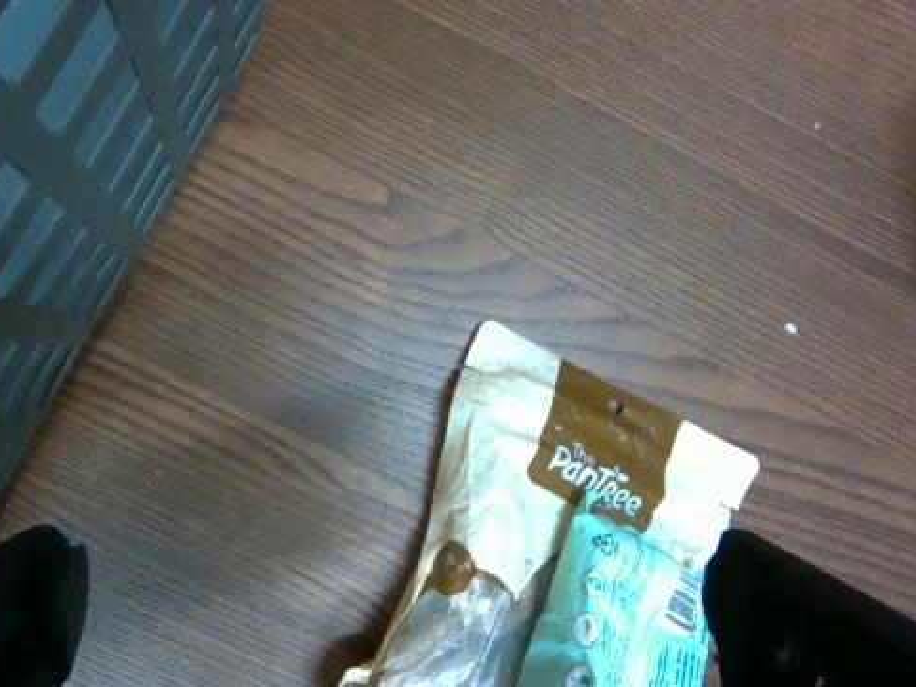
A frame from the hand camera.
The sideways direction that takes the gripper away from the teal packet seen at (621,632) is left.
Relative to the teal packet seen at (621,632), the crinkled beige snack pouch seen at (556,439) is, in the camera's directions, 18mm to the left, 74mm up and 31mm forward.
